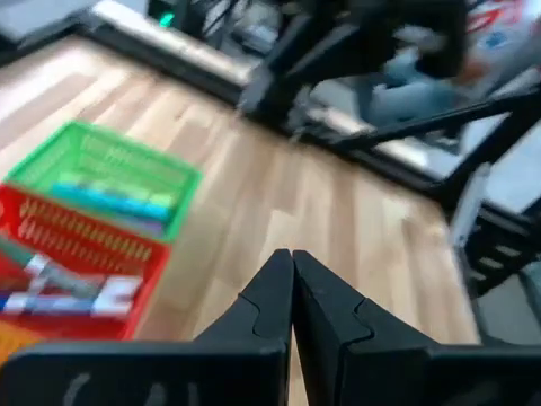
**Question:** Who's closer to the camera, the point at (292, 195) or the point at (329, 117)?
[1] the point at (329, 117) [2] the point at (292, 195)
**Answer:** [2]

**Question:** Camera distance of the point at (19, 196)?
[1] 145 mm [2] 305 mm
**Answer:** [2]

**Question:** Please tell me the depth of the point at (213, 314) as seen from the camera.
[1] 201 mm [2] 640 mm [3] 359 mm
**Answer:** [3]

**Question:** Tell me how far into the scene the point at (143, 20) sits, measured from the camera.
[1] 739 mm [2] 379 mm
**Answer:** [1]

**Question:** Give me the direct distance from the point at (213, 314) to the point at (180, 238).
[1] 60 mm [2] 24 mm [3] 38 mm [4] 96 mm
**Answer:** [4]

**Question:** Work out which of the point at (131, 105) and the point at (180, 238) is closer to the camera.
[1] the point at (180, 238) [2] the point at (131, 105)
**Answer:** [1]

